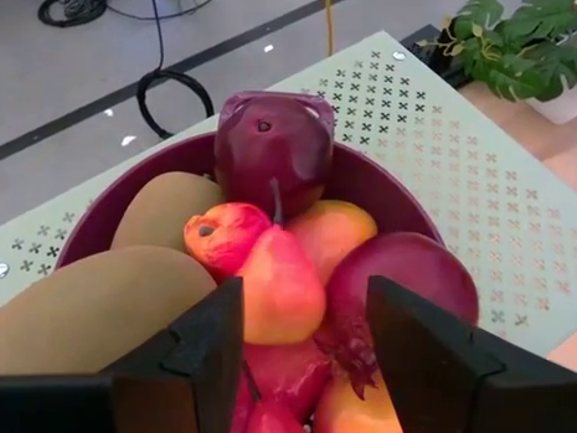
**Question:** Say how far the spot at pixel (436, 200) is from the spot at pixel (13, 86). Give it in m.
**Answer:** 1.988m.

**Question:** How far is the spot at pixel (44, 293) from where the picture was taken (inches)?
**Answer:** 4.0in.

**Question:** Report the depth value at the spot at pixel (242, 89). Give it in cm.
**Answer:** 163.0cm.

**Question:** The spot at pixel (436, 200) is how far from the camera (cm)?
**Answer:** 23.8cm.

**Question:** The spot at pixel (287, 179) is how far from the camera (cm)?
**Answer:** 14.0cm.

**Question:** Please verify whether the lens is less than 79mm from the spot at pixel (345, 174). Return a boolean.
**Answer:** False

